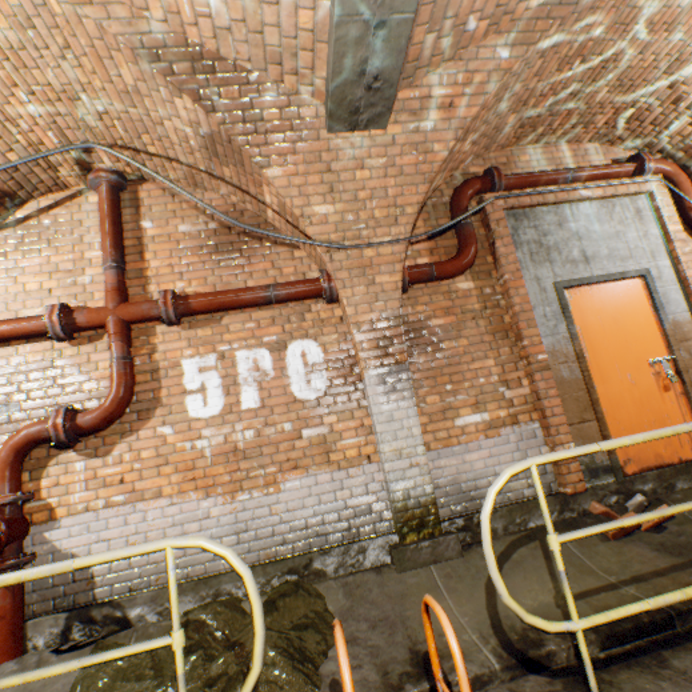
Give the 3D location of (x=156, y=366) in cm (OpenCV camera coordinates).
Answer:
(-186, 20, 427)

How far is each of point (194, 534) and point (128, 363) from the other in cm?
170

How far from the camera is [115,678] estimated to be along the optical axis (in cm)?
302

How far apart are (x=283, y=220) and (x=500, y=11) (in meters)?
2.58

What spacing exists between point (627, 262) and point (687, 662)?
4079 millimetres

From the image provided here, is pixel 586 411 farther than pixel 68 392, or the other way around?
pixel 586 411

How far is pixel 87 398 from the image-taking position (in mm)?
4134

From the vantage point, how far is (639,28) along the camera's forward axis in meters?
3.92

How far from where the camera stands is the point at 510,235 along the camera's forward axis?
483 cm

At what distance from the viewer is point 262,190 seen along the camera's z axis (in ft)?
13.9

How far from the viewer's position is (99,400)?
13.6 feet

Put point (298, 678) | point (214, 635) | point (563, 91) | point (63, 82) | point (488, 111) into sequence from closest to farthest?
point (298, 678)
point (214, 635)
point (63, 82)
point (488, 111)
point (563, 91)

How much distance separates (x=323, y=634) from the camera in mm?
3194

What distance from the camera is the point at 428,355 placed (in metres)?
4.55

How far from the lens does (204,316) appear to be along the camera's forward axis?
14.6 feet

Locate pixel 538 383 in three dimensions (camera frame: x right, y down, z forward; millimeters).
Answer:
(2018, 395, 4410)

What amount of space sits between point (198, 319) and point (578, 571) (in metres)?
4.15

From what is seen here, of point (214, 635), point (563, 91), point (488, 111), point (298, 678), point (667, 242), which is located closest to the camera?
point (298, 678)

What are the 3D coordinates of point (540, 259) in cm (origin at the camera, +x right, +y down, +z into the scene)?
(226, -100, 488)

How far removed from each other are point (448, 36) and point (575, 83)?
6.39 ft

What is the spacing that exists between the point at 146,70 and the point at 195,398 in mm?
2777

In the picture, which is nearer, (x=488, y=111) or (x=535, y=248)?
(x=488, y=111)

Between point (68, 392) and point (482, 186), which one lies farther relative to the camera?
point (482, 186)
